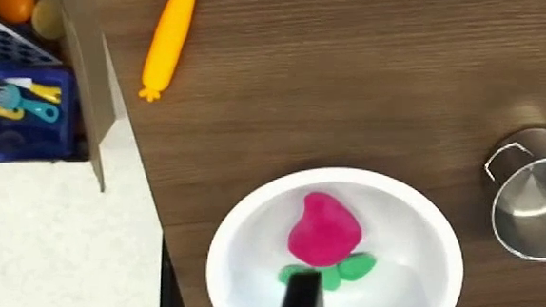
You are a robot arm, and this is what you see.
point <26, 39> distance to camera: 109.6 centimeters
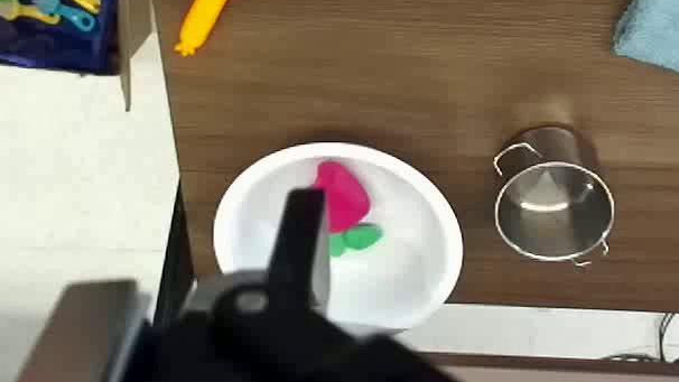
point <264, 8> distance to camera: 66.0 centimeters
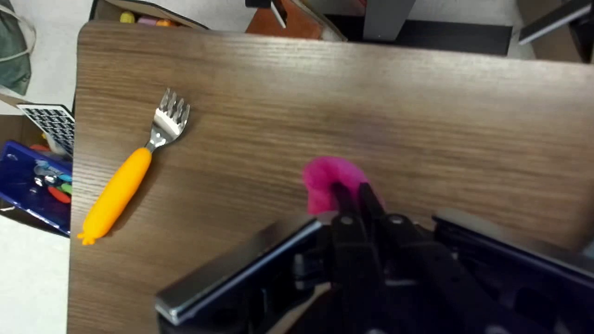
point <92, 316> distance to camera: 30.3 centimeters
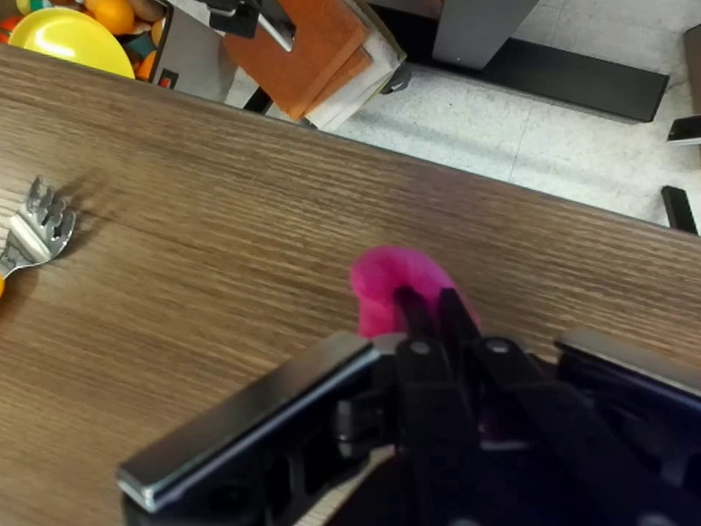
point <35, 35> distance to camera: 68.8 centimeters
